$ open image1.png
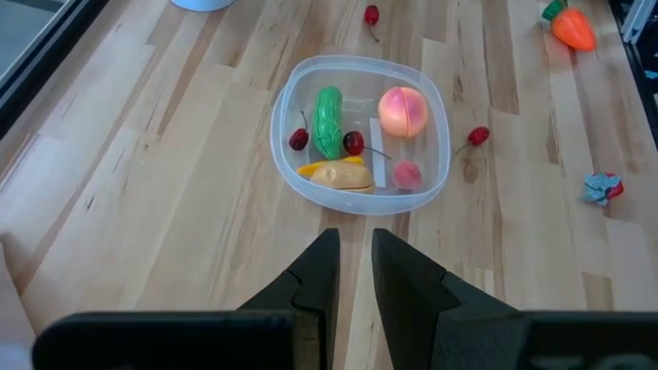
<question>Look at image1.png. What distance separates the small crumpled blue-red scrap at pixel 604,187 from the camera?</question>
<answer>Roughly 13.9 inches.</answer>
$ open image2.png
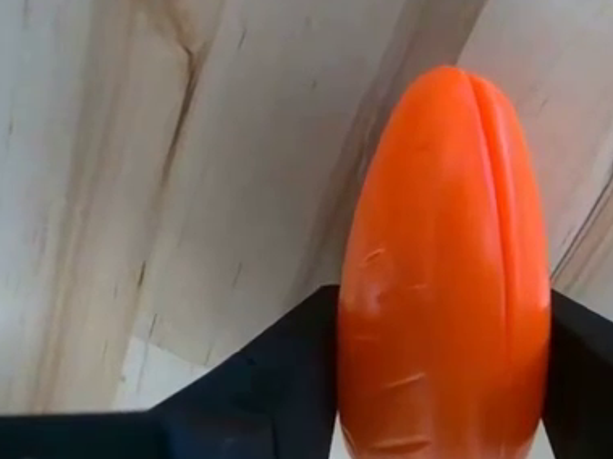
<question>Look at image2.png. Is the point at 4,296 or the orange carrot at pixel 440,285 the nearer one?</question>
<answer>The orange carrot at pixel 440,285, I think.</answer>
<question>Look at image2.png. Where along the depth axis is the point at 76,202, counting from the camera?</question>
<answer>Roughly 5.2 inches from the viewpoint.</answer>
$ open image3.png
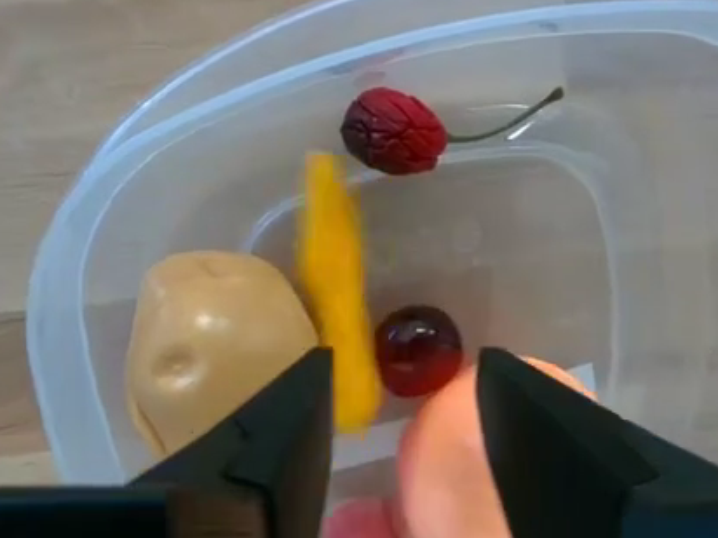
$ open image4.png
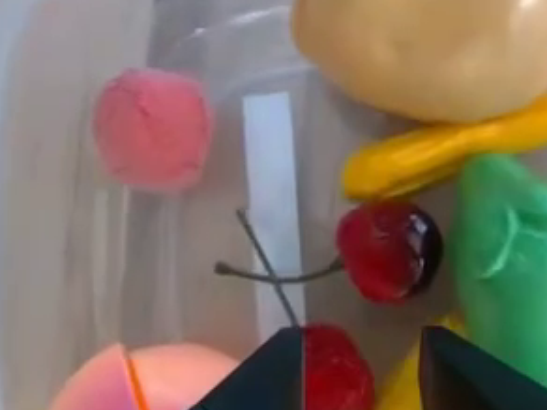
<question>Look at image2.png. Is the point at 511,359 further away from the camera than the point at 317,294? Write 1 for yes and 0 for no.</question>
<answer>0</answer>
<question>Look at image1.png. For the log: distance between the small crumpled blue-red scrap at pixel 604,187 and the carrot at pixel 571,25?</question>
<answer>Close to 10.7 inches.</answer>
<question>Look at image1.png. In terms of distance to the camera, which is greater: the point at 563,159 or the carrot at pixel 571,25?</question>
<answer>The carrot at pixel 571,25 is more distant.</answer>
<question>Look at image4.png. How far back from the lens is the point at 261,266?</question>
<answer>It's about 6.3 inches away.</answer>
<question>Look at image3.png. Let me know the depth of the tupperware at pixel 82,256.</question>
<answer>It's roughly 5.7 inches from the lens.</answer>
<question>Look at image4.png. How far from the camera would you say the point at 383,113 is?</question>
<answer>6.1 inches or so.</answer>
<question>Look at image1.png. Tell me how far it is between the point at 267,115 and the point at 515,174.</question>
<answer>Straight line: 11.3 inches.</answer>
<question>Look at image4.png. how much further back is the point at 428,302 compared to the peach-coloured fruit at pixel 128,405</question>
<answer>0.9 inches, approximately.</answer>
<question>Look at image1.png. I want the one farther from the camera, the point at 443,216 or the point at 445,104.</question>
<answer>Looks like the point at 445,104.</answer>
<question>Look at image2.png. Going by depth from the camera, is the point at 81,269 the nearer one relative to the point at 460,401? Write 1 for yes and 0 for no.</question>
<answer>0</answer>
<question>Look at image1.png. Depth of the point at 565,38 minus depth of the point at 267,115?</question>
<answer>That's about 4.6 inches.</answer>
